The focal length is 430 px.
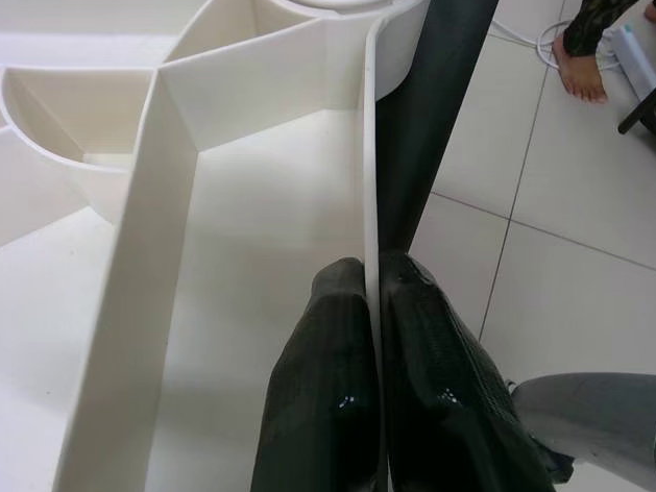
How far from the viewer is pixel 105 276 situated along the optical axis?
0.111m

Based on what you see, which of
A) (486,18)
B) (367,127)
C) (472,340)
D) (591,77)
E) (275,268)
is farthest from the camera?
(591,77)

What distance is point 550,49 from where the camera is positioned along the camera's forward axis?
111.9 centimetres

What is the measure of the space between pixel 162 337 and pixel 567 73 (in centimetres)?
121.5

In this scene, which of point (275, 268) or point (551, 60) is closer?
point (275, 268)

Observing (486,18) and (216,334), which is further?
(486,18)

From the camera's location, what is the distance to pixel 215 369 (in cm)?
13.3

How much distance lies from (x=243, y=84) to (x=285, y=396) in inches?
5.04

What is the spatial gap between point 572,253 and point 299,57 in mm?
921

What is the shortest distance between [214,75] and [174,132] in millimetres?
25

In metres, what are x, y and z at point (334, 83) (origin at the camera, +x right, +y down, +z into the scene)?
(0.003, -0.064, 0.170)

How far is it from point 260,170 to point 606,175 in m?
1.039

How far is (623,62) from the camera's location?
1060 millimetres

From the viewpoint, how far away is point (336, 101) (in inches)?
7.01

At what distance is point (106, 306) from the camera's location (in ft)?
0.358

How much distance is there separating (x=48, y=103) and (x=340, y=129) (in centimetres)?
11.0

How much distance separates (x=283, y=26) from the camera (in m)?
0.155

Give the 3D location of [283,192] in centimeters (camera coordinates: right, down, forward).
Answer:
(-1.7, -2.0, 16.4)

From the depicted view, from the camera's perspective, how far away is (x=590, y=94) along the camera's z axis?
103.7 cm

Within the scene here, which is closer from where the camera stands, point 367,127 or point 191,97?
point 367,127

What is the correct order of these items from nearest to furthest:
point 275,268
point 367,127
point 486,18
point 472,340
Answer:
point 472,340, point 367,127, point 275,268, point 486,18

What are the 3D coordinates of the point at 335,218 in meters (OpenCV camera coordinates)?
(0.003, -0.010, 0.158)

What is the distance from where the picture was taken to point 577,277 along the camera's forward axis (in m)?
0.886
